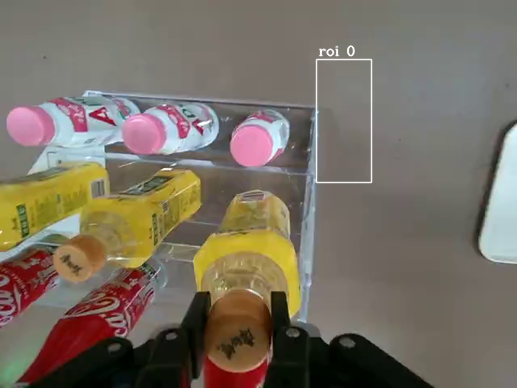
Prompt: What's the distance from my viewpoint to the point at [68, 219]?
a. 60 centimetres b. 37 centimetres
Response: b

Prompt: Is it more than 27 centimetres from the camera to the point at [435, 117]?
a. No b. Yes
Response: b

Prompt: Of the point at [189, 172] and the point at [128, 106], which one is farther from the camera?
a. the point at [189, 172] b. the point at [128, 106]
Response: b

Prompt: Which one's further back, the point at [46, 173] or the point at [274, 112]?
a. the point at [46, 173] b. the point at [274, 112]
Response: b

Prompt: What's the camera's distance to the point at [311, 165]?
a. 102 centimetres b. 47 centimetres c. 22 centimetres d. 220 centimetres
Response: b

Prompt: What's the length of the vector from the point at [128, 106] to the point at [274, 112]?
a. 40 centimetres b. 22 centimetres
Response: b

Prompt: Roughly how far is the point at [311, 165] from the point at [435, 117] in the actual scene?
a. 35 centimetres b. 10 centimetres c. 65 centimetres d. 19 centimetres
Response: d

